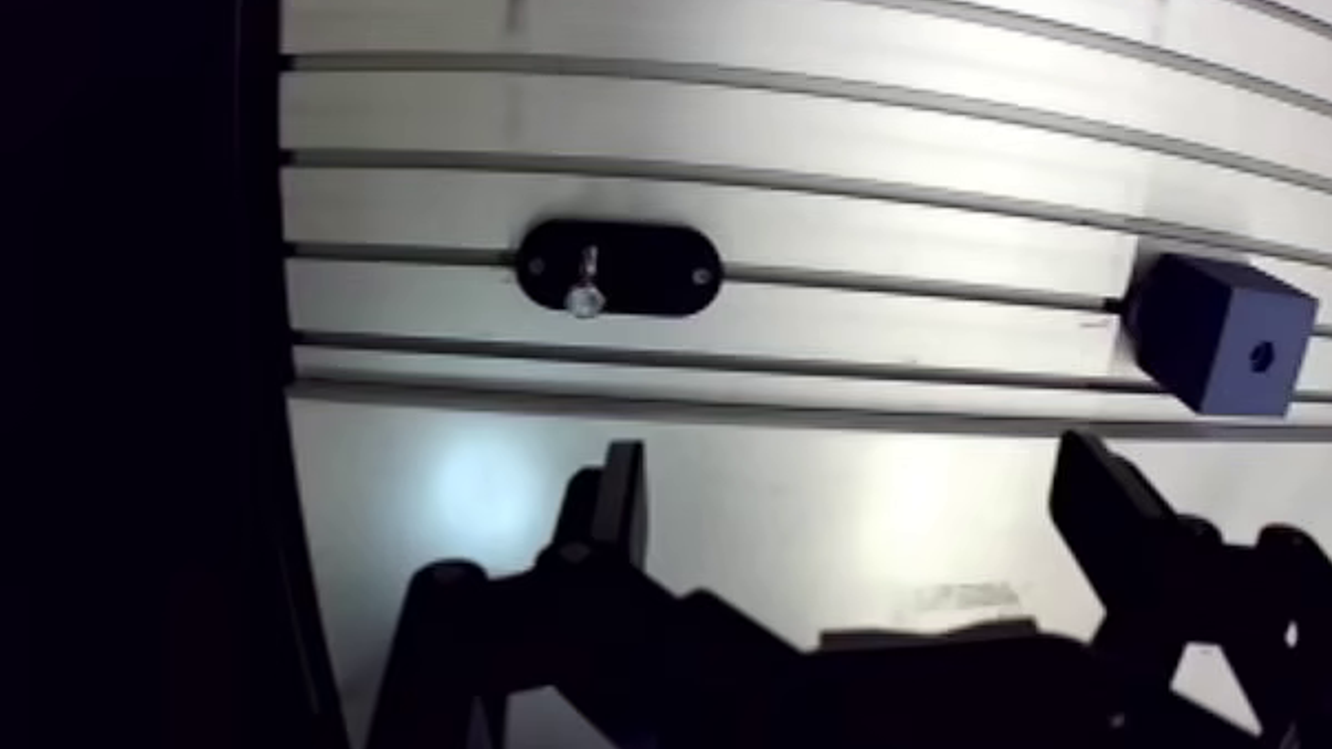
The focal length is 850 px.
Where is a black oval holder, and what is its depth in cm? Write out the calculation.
Position in the image: (621, 268)
Edge pixels: (513, 267), (723, 267)
Apparent size = 723 - 513 = 210 px
Physical size ~ 10.5 cm
Depth = focal length * physical size / apparent size = 850 * 10.5 / 210 = 42.5 cm
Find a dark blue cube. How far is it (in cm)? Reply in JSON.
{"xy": [1224, 334], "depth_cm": 39.3}
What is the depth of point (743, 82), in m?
0.405
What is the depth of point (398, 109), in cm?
39.1
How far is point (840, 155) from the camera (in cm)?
41.6
